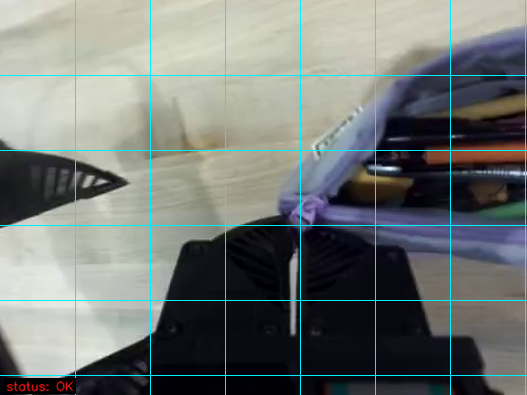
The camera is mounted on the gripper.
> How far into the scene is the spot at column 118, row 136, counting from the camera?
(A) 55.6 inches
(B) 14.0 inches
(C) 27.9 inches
(B) 14.0 inches
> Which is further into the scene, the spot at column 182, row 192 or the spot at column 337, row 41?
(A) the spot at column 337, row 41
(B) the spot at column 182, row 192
(B) the spot at column 182, row 192
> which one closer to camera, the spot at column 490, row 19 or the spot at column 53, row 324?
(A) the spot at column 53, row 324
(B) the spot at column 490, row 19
(B) the spot at column 490, row 19
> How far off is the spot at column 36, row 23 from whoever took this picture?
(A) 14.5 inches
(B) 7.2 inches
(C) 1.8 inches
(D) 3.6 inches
(A) 14.5 inches
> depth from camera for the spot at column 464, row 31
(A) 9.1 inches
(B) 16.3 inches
(A) 9.1 inches
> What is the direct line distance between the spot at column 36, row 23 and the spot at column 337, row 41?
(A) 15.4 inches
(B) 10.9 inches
(B) 10.9 inches
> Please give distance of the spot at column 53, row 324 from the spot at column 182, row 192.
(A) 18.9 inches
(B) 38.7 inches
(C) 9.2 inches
(C) 9.2 inches
